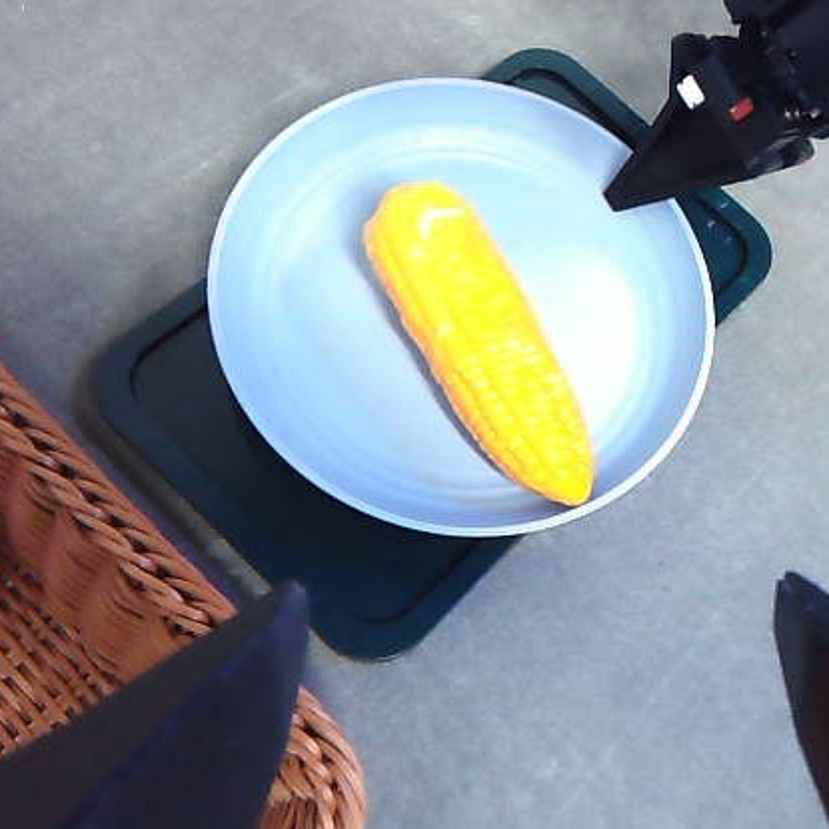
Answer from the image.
can u tell if the corn is left or right of gripper Answer: left
What is the depth gap between the gripper fingertips and the corn, along the approach direction only (centimeters)? Number only. Answer: 25.3
Where's the wicker basket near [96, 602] relative to the claw, left or right? Answer: left
